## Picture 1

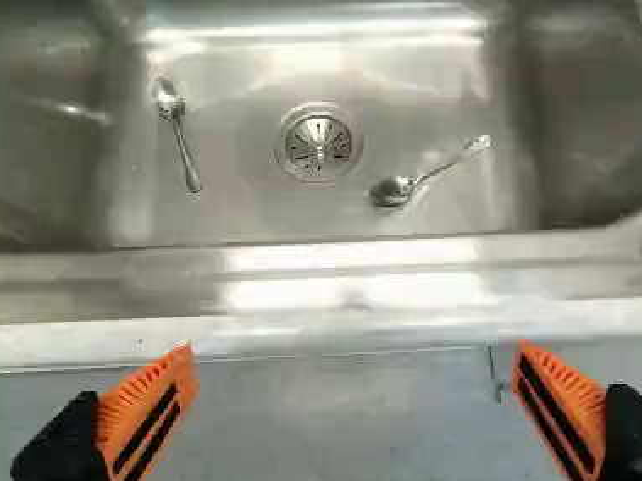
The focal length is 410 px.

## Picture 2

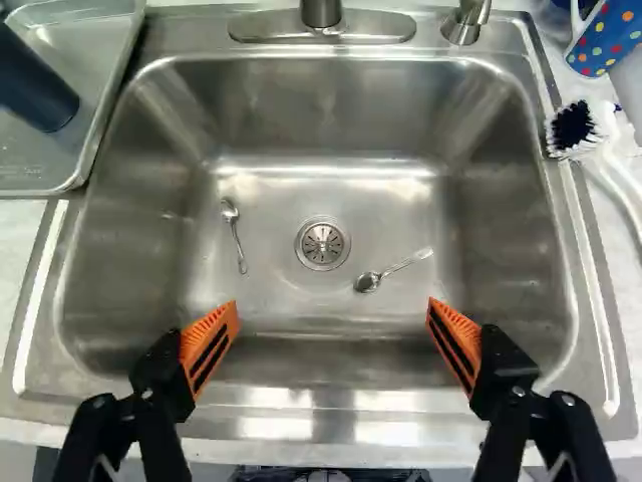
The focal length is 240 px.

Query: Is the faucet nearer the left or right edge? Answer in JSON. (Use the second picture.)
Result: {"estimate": "right"}
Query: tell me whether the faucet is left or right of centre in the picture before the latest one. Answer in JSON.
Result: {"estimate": "left"}
